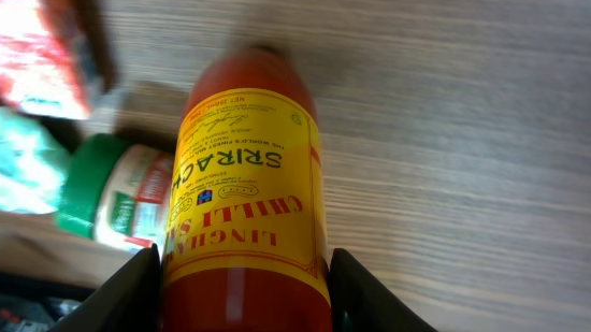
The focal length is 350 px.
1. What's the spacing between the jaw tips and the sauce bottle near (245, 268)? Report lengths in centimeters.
1.9 cm
